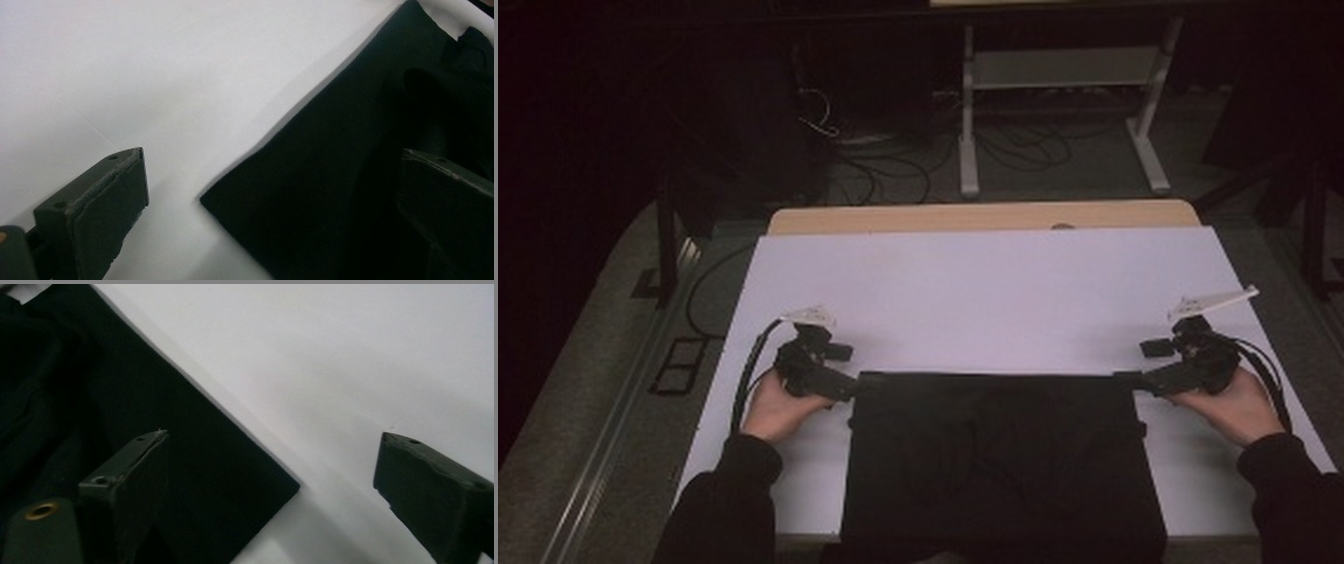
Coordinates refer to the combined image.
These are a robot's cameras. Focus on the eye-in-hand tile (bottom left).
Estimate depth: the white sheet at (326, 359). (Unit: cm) 16.1 cm
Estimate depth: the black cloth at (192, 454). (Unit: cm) 15.1 cm
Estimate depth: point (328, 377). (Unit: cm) 15.4 cm
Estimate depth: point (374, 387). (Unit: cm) 14.4 cm
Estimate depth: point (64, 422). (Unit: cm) 15.9 cm
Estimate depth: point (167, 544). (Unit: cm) 13.2 cm
